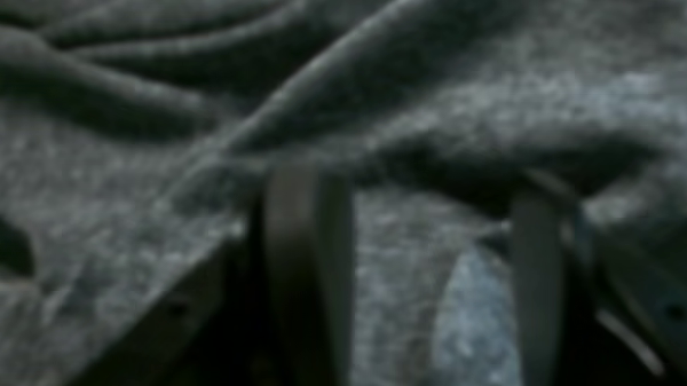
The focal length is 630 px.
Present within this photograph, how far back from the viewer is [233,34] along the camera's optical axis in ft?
0.611

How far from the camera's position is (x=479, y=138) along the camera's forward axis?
149 mm

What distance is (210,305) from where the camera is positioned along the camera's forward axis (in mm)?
83

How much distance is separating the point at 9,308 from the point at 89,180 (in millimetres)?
46

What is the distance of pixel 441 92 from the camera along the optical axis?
0.162 metres

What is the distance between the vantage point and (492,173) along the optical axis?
147 millimetres

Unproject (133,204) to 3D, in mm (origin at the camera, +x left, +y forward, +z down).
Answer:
(54, 175, 4)

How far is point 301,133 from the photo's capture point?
164 mm

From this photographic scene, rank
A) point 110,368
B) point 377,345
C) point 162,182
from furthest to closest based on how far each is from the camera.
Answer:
point 162,182 > point 377,345 > point 110,368

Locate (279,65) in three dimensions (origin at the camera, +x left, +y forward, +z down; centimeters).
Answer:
(1.7, 18.6, -3.5)

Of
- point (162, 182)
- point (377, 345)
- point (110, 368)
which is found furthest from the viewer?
point (162, 182)

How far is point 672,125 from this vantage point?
13.7 cm

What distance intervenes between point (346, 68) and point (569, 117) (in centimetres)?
5.6

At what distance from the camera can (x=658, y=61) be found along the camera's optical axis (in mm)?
146

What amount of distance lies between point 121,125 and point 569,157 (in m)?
0.131

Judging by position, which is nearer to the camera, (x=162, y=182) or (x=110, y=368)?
(x=110, y=368)

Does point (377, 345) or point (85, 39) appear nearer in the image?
point (377, 345)

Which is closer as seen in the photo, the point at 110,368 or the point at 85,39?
the point at 110,368

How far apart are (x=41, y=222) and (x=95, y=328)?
0.037 metres

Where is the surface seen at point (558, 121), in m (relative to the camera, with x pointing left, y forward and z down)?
(-0.051, 0.146, -0.017)

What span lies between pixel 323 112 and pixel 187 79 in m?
0.055

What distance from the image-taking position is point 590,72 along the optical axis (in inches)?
5.99

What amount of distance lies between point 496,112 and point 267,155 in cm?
5.8
